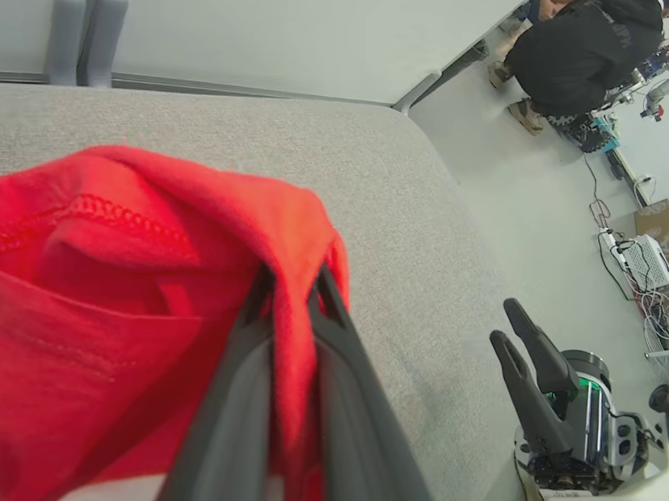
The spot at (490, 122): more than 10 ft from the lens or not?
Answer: No
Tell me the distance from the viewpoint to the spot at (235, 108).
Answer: The camera is separated from the spot at (235, 108) by 1.2 ft.
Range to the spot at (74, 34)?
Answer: Looking through the camera, the spot at (74, 34) is about 1.6 ft away.
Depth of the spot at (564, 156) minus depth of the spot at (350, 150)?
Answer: The distance from the camera to the spot at (564, 156) exceeds that to the spot at (350, 150) by 6.9 ft.
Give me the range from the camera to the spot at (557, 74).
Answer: In camera coordinates, the spot at (557, 74) has a depth of 6.4 ft.
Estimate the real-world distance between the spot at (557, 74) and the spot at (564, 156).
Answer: The segment joining the spot at (557, 74) and the spot at (564, 156) has a length of 2.5 ft.
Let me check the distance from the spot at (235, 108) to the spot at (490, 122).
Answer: Taking depth into account, the spot at (235, 108) and the spot at (490, 122) are 6.3 ft apart.
